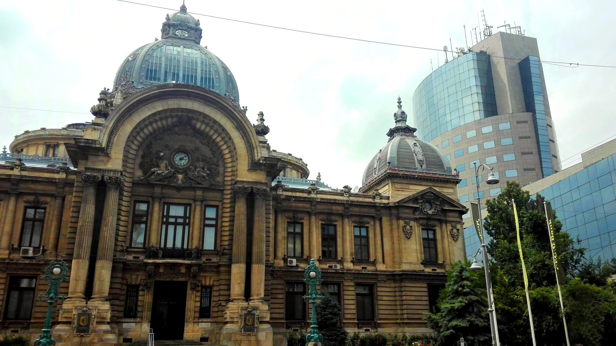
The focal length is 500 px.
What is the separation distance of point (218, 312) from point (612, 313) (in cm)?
2247

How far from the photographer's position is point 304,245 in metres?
36.5

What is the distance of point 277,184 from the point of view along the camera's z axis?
3681 cm

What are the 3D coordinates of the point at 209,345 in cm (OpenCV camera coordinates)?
(-566, 987, 2873)

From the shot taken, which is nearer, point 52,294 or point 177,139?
point 52,294

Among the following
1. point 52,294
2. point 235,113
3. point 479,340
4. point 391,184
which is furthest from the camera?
point 391,184

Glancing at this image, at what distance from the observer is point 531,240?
33906 mm

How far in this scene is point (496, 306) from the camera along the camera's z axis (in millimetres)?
29297

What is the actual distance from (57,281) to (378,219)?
22.9m

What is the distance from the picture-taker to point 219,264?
1227 inches

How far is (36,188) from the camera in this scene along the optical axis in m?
31.8

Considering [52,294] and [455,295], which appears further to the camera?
[455,295]

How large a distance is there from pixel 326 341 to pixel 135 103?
1898cm

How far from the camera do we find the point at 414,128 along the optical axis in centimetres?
4591

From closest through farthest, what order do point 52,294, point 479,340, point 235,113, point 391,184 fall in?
point 52,294 → point 479,340 → point 235,113 → point 391,184

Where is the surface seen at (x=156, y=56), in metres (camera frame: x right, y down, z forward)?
(-11.80, -9.05, 38.97)

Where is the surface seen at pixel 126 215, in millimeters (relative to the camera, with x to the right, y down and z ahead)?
(-11155, 2633, 30859)

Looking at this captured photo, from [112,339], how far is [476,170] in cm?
2088

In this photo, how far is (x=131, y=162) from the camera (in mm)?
31875

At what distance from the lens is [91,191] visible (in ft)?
97.5

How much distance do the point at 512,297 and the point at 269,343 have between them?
1458 centimetres

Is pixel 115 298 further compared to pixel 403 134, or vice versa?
pixel 403 134

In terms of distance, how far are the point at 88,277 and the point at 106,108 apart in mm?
10845
